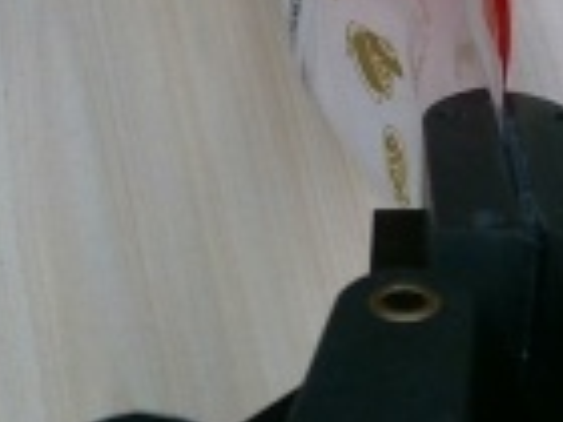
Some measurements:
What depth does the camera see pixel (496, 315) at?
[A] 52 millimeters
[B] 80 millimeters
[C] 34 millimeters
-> [B]
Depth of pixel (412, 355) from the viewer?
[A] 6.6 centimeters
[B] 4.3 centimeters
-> [A]
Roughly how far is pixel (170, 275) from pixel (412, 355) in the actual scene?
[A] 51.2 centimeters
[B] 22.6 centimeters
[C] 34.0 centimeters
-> [B]
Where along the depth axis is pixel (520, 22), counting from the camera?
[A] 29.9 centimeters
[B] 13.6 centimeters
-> [A]
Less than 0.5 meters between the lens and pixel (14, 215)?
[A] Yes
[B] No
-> [A]
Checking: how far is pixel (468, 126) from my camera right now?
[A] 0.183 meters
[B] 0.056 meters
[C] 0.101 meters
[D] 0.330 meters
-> [C]
